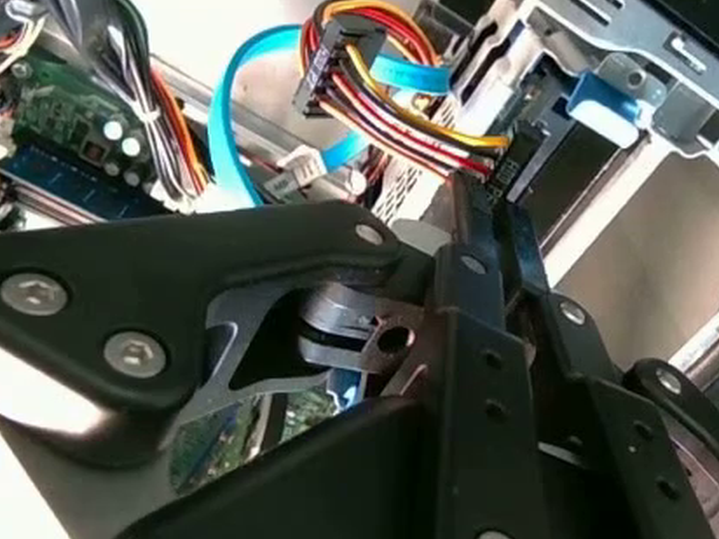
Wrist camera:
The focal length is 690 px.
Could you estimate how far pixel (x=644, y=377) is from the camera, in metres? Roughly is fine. 0.11 metres
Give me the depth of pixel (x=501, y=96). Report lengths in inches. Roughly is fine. 7 inches
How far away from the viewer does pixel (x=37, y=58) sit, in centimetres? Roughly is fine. 30 centimetres
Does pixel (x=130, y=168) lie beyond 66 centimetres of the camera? no
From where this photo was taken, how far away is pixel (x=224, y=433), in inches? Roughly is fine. 15 inches
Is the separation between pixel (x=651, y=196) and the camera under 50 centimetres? yes
